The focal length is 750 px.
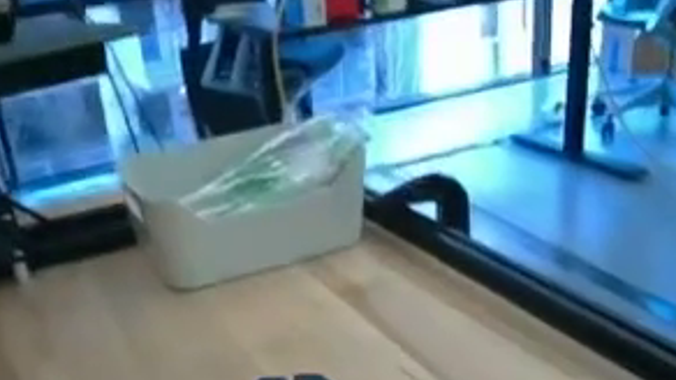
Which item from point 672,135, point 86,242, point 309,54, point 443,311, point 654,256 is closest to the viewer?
point 443,311

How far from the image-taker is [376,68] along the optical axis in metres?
4.042

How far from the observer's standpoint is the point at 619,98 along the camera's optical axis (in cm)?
384.4

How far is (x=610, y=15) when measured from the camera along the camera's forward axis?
366.5cm

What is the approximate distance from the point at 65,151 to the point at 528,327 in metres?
3.452

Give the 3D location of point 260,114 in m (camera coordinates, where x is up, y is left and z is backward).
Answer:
(0.291, 0.314, -2.982)

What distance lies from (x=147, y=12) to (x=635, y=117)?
238.9 centimetres

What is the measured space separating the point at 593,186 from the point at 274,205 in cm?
273.9

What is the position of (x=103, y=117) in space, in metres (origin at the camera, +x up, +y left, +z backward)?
(0.363, 1.169, -3.651)

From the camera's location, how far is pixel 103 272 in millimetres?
636

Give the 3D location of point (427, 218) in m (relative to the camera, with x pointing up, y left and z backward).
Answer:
(-0.026, -0.072, -0.653)

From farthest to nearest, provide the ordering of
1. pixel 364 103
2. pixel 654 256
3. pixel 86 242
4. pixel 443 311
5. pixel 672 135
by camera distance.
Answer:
pixel 364 103 > pixel 672 135 > pixel 654 256 > pixel 86 242 > pixel 443 311

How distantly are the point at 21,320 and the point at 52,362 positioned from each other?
78mm

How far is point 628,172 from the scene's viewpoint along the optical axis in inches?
126.10

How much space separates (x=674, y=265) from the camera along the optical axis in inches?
96.02

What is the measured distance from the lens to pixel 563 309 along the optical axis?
50.2 centimetres

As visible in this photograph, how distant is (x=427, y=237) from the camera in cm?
63.4

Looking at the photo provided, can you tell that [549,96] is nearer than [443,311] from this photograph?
No

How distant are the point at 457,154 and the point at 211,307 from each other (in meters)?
3.182

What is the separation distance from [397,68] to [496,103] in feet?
1.861

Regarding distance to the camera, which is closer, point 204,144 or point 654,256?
point 204,144

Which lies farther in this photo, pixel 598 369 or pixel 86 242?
pixel 86 242

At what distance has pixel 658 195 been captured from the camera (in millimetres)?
2976
